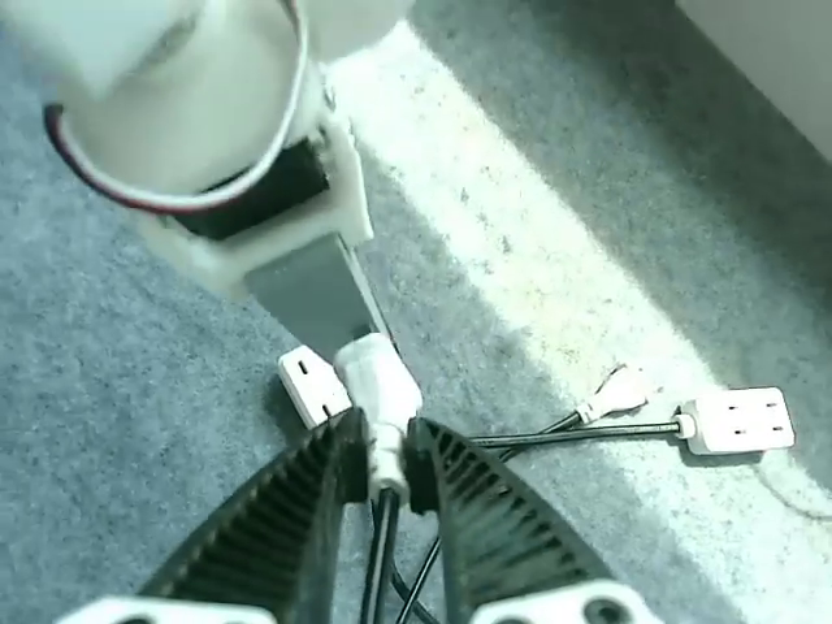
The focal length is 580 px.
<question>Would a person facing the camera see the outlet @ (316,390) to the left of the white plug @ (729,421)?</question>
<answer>No</answer>
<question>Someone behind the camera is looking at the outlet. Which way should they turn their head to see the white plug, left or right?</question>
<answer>Right</answer>
